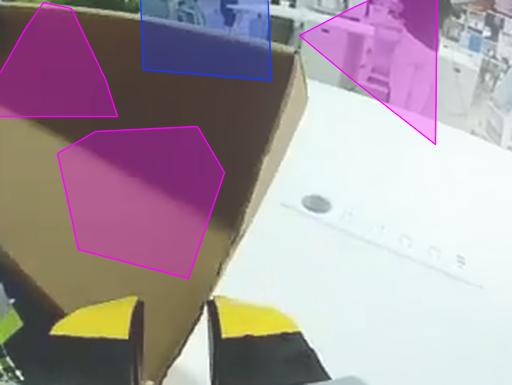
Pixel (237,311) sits 10.1 centimetres from the camera.
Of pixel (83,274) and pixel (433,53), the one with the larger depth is pixel (433,53).
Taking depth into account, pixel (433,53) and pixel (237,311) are 270.4 centimetres apart.
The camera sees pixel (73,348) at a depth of 7.3 centimetres.
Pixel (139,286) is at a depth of 16.7 centimetres.
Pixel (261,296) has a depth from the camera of 32.0 centimetres.
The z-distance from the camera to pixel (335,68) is 290.0 centimetres.
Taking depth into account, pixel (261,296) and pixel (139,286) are 17.2 centimetres apart.
